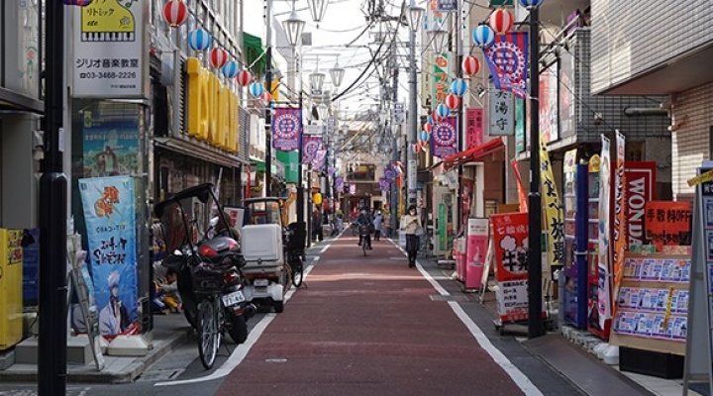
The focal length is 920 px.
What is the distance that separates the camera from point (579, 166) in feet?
43.6

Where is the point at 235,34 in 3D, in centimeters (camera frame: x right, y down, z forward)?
(-418, -565, 3173)

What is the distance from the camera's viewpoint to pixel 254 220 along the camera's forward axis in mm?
21953

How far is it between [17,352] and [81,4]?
14.7 ft

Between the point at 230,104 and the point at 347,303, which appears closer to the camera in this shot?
the point at 347,303

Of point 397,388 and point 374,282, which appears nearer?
point 397,388

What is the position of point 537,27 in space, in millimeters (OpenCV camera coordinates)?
(2686, -2539, 13680)

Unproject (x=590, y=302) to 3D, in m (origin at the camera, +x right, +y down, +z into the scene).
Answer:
(3.30, 1.47, 12.98)

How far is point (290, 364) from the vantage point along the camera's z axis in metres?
11.1

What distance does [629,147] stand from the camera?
1777 cm

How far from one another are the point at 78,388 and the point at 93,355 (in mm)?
528

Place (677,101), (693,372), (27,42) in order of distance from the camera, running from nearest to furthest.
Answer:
(693,372), (27,42), (677,101)

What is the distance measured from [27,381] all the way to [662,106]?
11.3 m

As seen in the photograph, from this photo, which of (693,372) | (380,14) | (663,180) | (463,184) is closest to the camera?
(693,372)

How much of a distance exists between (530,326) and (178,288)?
520cm

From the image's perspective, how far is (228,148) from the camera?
2377cm

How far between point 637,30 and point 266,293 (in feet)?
26.7

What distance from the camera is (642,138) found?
16922mm

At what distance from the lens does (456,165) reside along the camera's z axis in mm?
29062

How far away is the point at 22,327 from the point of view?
11.1 meters

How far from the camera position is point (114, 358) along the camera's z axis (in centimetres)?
1127

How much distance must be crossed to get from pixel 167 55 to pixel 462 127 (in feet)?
53.3

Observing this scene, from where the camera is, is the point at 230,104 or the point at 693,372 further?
the point at 230,104
